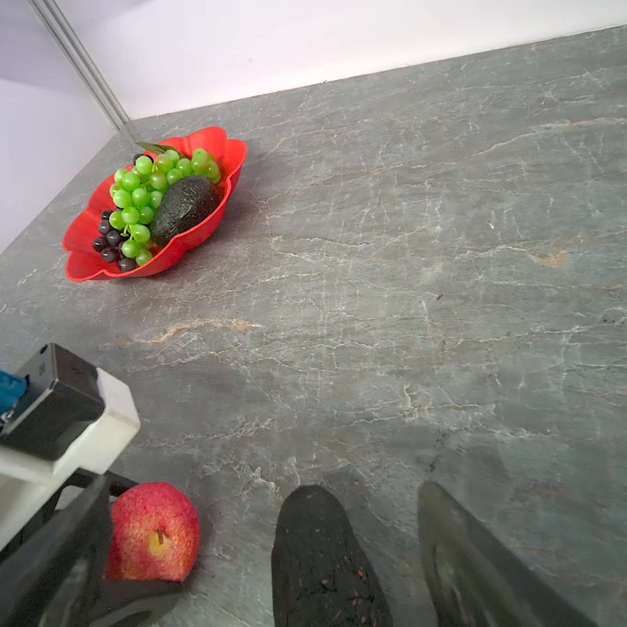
(1) Where does the dark pebbly avocado located at (320, 559) sit laterally compared with the fingertips?
Solution: Right: 2.7cm.
(2) In the wrist camera image, does the gripper need to move up or down to point straight at the dark pebbly avocado located at (320, 559)?
Solution: Down.
(3) Estimate how far from the lens the dark pebbly avocado located at (320, 559) is.
Solution: About 15.6cm.
